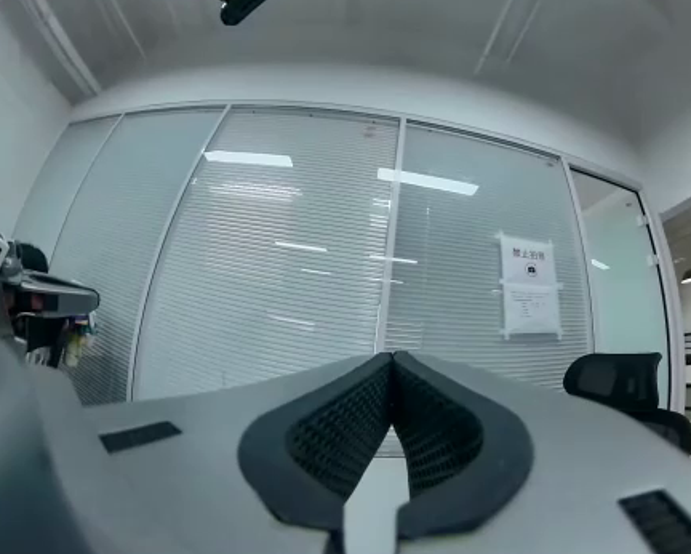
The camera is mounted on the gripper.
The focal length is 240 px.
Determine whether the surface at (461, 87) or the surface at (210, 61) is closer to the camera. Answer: the surface at (461, 87)
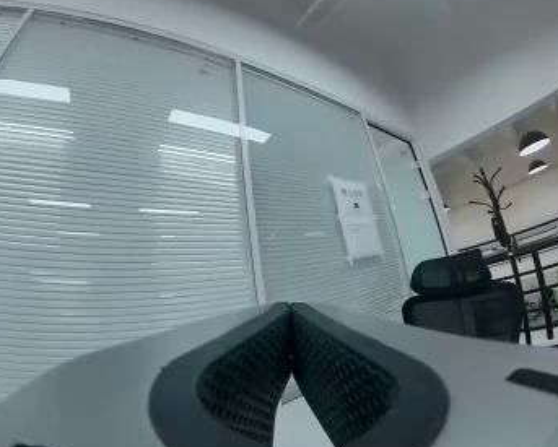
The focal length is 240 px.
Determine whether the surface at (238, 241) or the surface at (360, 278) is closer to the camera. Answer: the surface at (238, 241)
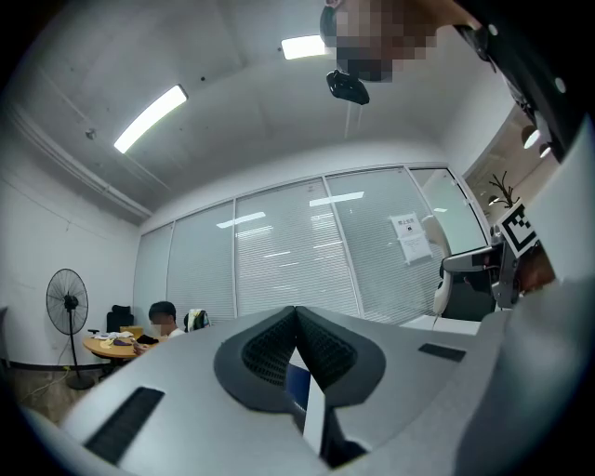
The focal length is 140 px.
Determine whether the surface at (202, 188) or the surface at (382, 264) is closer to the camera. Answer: the surface at (382, 264)
